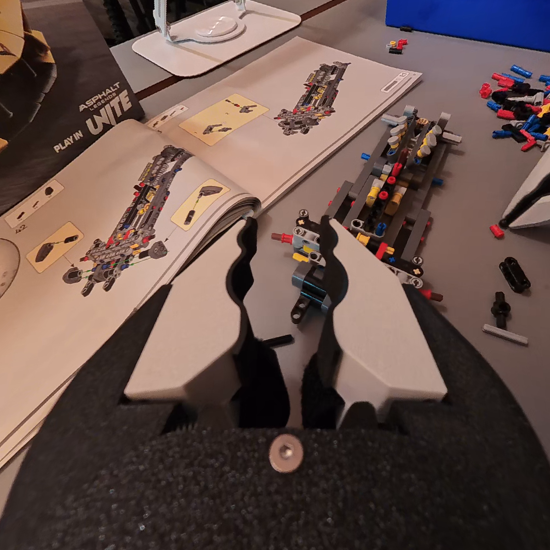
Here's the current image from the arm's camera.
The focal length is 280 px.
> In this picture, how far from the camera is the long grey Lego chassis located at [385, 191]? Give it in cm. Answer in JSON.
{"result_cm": 18.7}
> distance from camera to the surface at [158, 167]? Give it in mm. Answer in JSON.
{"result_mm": 248}
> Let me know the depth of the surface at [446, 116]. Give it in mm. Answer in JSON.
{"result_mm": 236}
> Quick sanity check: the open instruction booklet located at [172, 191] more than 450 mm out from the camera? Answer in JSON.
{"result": false}
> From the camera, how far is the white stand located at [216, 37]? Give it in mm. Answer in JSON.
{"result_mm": 391}
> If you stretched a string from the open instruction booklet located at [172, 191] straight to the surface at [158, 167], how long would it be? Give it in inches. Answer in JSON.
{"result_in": 1.5}
